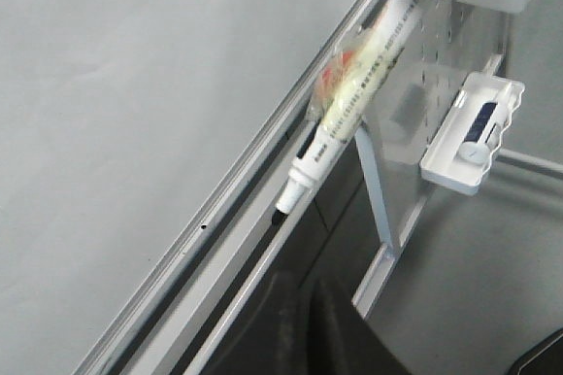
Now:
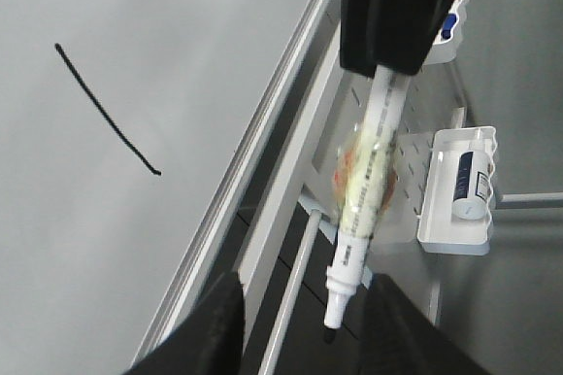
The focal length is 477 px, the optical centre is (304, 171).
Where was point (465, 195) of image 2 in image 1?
[475, 140]
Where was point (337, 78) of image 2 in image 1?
hidden
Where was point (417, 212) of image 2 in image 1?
[428, 141]
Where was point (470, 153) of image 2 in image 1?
[494, 104]
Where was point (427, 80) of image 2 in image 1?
[482, 20]
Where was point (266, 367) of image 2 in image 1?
[283, 228]
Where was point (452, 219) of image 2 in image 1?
[456, 156]
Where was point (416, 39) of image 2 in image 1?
moved
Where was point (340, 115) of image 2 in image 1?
hidden
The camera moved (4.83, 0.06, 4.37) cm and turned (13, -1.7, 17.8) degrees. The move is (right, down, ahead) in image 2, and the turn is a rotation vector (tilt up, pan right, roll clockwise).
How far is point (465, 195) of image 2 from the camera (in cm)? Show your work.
Match in image 1: (475, 140)
Lens distortion: small
Without the rotation = (475, 140) rotated by (-13, 1.7, -17.8) degrees = (490, 193)
Disparity in x = 490 - 465 = 25 px
Pixels from centre = 490 - 304 = 186 px
Depth = (focal length * move right - pixels from centre * move ahead) / disparity = (477 * 4.83 - 186 * 4.37) / 25 = (2303.91 - 812.82) / 25 = 1491.09 / 25 = 59.6 cm
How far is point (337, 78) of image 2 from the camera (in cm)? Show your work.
Match in image 1: hidden, so can't triangulate
Depth ~ 43.4 cm
